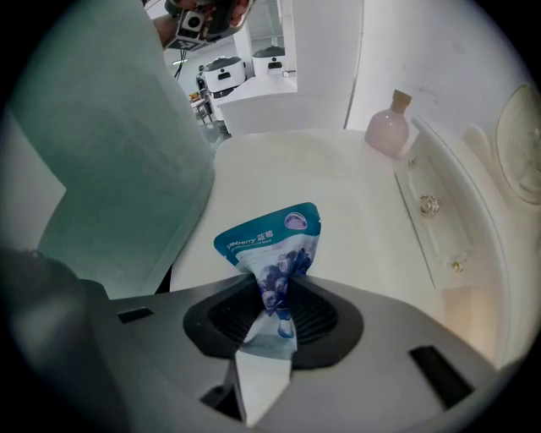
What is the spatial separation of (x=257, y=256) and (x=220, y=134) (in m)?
2.225

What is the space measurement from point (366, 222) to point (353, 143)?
0.159 meters

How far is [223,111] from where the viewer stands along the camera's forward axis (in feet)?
1.543

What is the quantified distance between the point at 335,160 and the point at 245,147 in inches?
5.97

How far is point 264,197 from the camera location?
0.152m

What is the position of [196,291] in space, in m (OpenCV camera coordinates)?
(-0.049, 0.051, 0.068)

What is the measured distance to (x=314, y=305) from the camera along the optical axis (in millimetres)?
67

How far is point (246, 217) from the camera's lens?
0.465ft

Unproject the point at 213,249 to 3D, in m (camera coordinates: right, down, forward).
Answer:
(-0.063, 0.041, 0.127)

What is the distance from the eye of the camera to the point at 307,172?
6.47 inches

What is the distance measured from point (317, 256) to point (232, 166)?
0.174 m

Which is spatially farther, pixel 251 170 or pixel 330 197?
pixel 251 170

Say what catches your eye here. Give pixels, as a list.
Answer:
- blue sachet (270, 241)

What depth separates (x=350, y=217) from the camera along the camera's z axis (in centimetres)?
12.5

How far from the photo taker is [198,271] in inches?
4.61

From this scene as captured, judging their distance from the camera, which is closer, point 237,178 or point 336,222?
point 336,222

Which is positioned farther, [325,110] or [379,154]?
[325,110]

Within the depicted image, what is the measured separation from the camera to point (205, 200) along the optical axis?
0.161m
